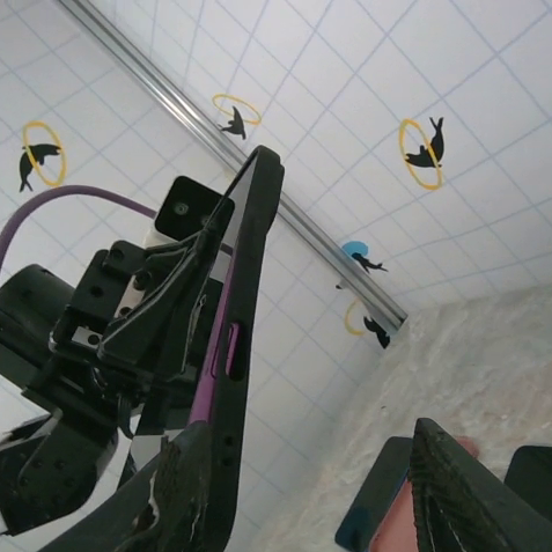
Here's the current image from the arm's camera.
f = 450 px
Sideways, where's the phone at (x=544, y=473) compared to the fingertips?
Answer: right 0.199 m
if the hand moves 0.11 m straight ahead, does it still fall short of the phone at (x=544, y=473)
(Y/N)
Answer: Y
